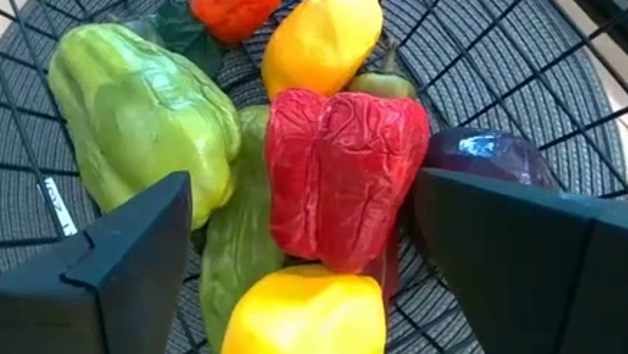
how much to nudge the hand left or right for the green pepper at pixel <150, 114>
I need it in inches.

2.1 left

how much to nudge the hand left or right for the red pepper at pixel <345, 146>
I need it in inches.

0.8 right

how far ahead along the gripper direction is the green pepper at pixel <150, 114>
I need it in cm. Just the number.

7.2

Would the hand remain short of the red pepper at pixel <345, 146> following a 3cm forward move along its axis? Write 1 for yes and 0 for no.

1

